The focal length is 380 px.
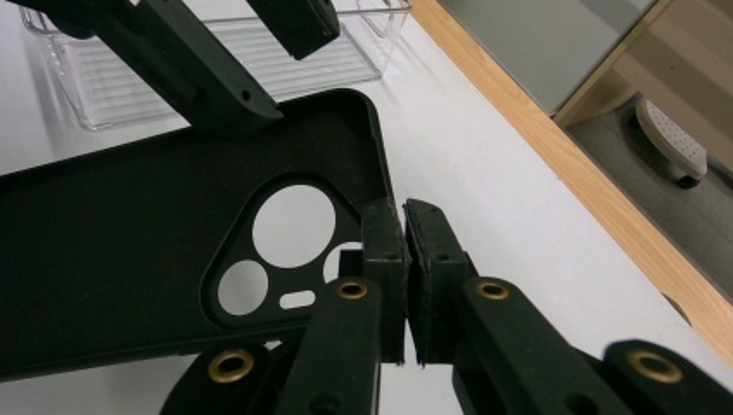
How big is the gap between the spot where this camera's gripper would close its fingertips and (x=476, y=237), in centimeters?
19.3

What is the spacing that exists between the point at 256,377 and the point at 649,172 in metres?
1.87

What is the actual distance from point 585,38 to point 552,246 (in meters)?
1.23

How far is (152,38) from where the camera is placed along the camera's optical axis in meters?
0.09

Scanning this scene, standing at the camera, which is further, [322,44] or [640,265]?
[640,265]

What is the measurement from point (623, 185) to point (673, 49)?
51.2 cm

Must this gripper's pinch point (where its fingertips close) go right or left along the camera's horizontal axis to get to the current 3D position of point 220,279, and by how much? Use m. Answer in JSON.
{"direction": "left", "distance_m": 0.048}

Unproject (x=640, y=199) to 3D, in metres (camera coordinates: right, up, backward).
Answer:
(1.029, 0.027, -1.397)

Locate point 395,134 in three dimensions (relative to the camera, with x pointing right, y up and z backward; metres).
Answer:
(0.026, 0.064, -0.328)

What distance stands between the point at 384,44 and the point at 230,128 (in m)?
0.32

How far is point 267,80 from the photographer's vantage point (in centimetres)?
31.9

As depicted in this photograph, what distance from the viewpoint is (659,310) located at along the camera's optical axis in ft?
0.98

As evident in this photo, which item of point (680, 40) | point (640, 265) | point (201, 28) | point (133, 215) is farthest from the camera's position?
point (680, 40)

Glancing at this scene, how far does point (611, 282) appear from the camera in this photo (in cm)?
30.1

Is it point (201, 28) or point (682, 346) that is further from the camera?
point (682, 346)

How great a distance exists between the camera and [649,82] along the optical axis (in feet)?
3.79

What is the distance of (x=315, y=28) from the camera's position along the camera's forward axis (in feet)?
0.44

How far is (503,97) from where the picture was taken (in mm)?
443

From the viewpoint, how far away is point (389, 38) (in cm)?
34.4

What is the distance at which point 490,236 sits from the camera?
29.4cm

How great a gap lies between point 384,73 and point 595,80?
3.946 ft

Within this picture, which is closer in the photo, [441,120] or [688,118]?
[441,120]

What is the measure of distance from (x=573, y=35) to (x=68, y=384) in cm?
151.2

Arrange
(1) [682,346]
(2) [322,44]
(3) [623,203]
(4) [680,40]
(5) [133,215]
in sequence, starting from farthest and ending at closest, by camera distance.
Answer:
(4) [680,40]
(3) [623,203]
(1) [682,346]
(2) [322,44]
(5) [133,215]

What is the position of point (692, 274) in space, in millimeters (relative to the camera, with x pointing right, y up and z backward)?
(319, -66, -364)

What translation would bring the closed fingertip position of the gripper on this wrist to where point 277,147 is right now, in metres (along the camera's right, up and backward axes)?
(-0.036, 0.025, -0.004)

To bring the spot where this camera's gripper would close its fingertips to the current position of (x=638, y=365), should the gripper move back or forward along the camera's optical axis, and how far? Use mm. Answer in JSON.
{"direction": "back", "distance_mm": 60}
